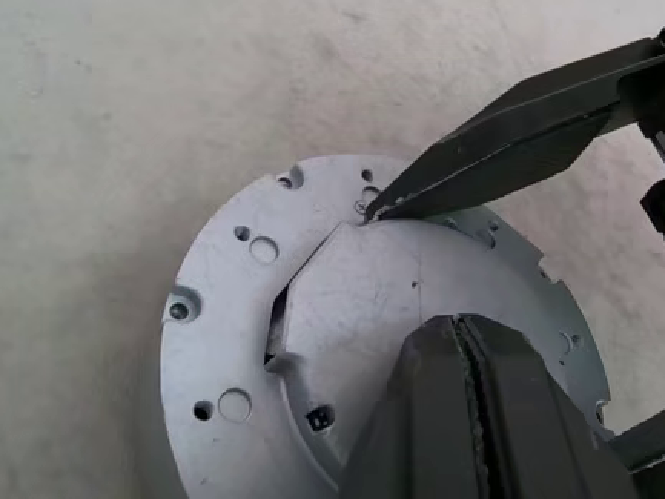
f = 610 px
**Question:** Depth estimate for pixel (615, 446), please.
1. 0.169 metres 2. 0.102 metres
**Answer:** 2

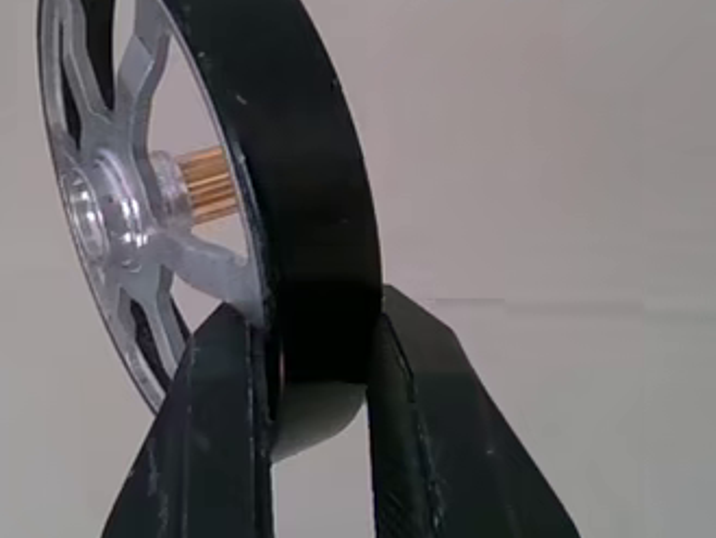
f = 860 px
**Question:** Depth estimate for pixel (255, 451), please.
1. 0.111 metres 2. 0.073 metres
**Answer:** 2

